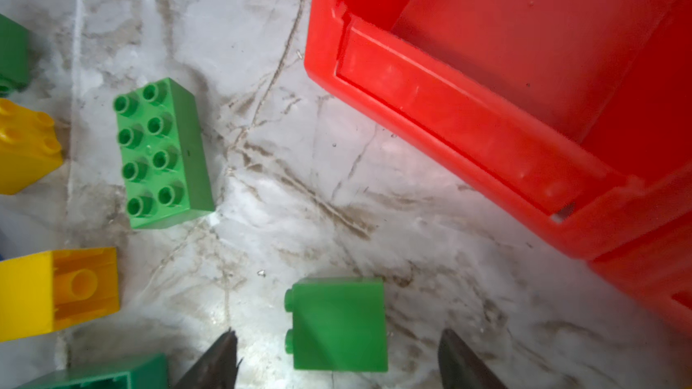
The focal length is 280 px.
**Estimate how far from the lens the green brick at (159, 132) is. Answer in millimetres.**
127

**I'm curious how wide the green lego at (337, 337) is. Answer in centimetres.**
3.8

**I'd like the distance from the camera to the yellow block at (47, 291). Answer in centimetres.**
11.6

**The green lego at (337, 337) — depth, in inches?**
4.4

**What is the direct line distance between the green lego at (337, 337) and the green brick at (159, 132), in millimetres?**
116

